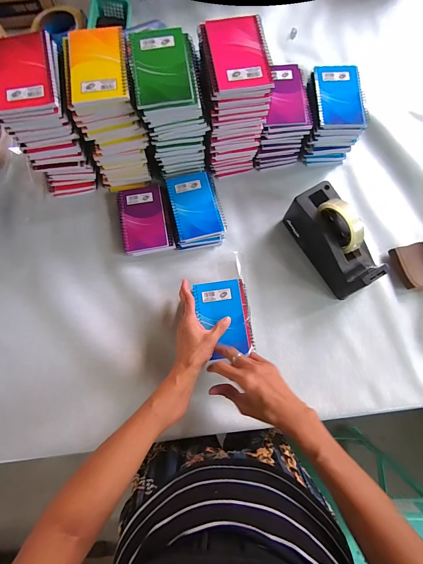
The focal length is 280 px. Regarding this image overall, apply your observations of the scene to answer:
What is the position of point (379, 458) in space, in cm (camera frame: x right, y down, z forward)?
(68.5, 71.9, 114.1)

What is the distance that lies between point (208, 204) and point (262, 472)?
0.448 metres

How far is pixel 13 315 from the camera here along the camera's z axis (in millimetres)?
544

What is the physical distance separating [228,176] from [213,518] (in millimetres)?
579

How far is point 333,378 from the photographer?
0.514 m

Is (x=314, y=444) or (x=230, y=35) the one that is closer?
(x=314, y=444)

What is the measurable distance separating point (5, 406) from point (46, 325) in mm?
154

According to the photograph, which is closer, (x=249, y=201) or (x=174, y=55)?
(x=174, y=55)

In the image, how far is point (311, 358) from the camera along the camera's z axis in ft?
1.731

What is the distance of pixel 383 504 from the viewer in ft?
1.023

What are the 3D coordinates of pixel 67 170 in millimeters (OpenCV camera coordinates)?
(-271, -211, 526)

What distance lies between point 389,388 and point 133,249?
542 mm

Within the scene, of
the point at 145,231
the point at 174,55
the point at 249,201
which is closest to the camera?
the point at 174,55

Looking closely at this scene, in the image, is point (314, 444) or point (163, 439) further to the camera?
point (163, 439)

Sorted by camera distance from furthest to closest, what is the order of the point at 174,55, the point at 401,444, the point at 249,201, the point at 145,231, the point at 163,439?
the point at 401,444, the point at 249,201, the point at 145,231, the point at 163,439, the point at 174,55

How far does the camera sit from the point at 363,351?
1.748 ft

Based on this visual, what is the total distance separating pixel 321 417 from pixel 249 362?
0.219 meters

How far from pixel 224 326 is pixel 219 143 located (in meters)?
0.331

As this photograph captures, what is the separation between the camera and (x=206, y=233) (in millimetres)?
538

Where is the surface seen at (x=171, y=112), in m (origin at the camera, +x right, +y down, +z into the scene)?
(-0.060, -0.252, 0.417)

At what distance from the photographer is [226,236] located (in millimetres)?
575

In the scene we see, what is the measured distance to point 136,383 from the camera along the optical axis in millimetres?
504

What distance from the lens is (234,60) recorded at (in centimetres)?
41.3
